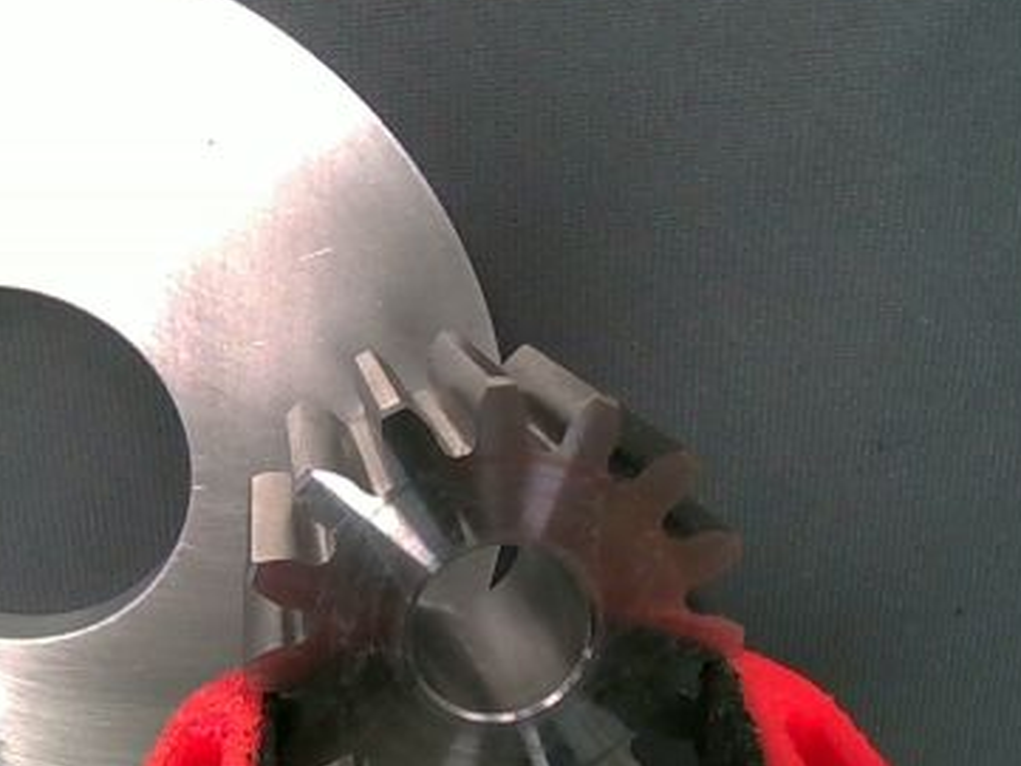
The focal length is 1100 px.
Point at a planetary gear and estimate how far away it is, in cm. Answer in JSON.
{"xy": [485, 549], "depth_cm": 8.5}
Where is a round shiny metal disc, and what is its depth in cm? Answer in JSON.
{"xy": [46, 114], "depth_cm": 12.8}
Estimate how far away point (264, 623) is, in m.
0.088
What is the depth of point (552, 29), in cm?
13.6
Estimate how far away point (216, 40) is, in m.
0.127
